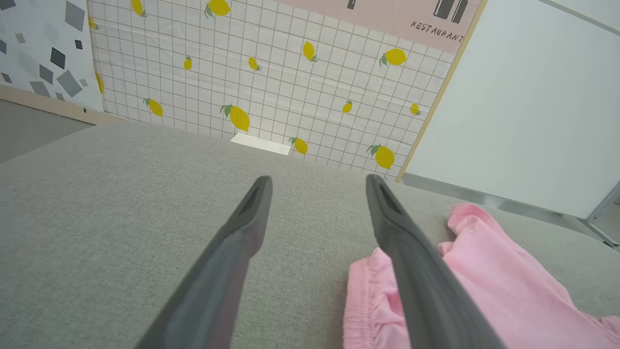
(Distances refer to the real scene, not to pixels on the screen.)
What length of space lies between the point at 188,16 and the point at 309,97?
18.15 inches

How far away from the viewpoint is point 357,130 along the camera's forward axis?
2.848 feet

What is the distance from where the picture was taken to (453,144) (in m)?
1.003

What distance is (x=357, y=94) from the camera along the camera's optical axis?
2.649ft

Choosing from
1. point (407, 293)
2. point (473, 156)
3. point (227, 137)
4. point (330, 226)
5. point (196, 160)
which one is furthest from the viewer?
point (473, 156)

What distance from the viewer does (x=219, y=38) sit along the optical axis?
75.9 cm

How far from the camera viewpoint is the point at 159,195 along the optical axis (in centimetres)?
25.8

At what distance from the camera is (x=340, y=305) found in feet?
0.648

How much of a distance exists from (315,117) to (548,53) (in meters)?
0.873

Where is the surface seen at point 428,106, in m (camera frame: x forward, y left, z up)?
(0.805, -0.413, 0.200)

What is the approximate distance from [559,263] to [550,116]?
917 millimetres

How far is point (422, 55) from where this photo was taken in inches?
28.90

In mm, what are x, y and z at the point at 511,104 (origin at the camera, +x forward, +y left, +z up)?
(901, -799, 235)

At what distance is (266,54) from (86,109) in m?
0.803

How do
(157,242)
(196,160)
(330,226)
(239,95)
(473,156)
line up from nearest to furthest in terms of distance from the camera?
(157,242), (330,226), (196,160), (239,95), (473,156)

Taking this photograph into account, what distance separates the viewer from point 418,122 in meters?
0.833

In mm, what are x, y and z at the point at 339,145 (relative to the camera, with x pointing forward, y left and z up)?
(903, -116, 74)

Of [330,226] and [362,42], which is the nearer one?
[330,226]

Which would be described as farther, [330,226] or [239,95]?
[239,95]

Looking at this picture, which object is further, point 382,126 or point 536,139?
point 536,139

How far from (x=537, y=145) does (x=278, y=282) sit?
1.283m

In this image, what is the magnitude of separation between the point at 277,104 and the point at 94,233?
2.333 feet

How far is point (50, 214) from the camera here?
0.681ft
